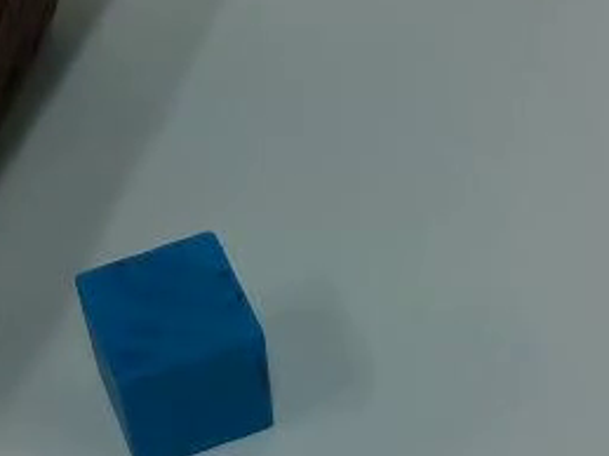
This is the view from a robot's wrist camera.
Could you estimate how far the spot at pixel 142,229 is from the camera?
It's roughly 547 millimeters from the lens.

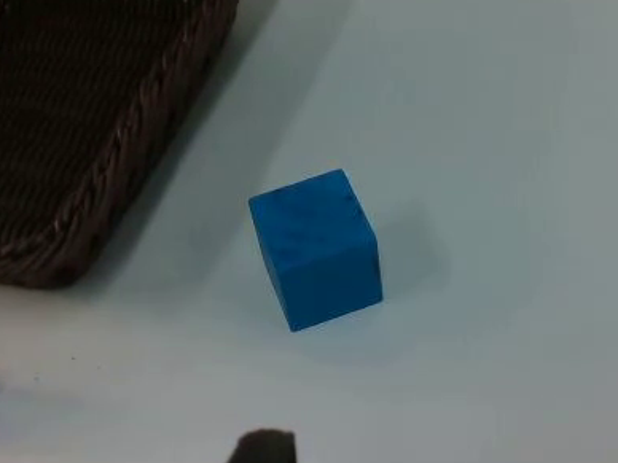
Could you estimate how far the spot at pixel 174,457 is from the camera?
It's roughly 439 millimeters from the lens.

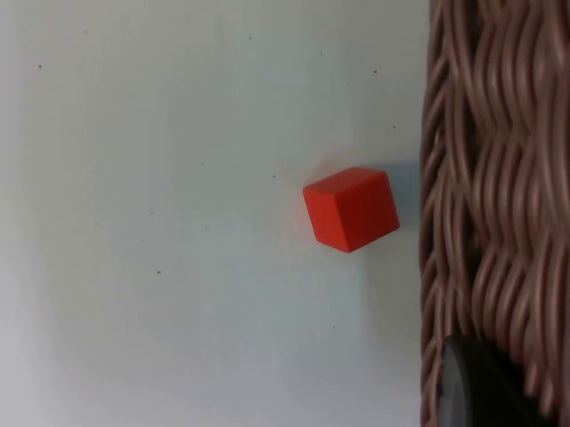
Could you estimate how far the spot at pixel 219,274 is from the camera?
It's roughly 245 millimeters from the lens.

